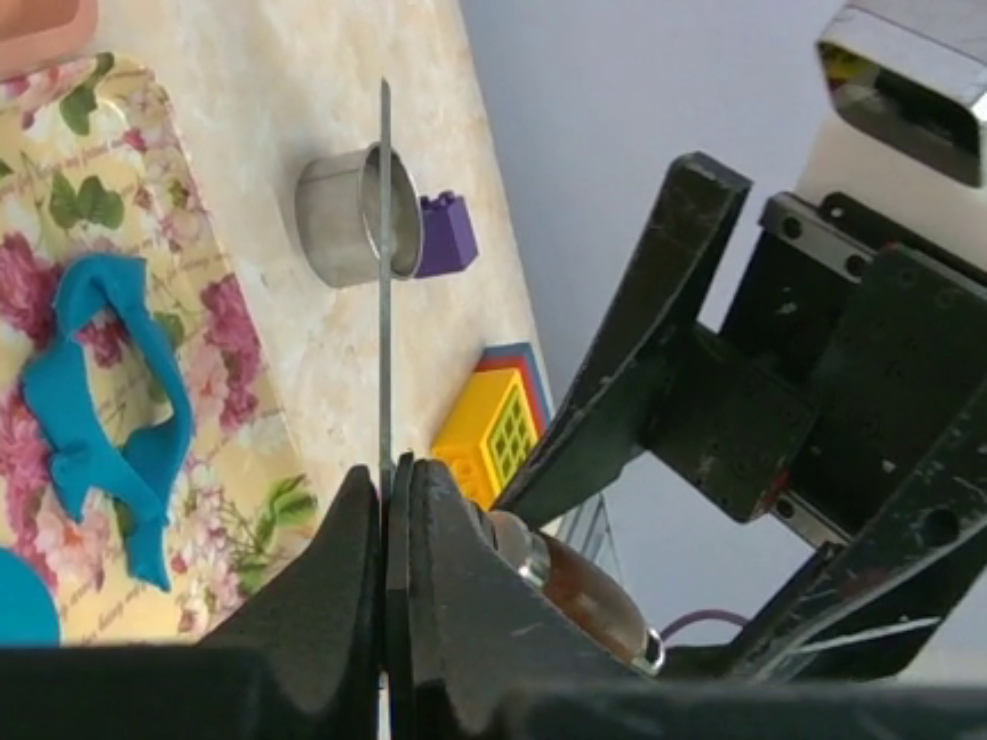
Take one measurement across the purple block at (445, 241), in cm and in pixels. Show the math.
Physical size ≈ 4.6 cm
Opposite edges: (445, 192), (445, 272)
Size in the image = 272 − 192 = 80 px
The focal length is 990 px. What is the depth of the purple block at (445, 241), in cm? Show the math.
Distance from the camera = focal length × physical size / size in the image = 990 × 4.6 / 80 = 56.9 cm
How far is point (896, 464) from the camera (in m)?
0.252
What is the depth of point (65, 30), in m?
0.280
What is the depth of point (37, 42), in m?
0.272
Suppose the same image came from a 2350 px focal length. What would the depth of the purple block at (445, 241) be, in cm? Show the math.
Distance from the camera = focal length × physical size / size in the image = 2350 × 4.6 / 80 = 135.1 cm
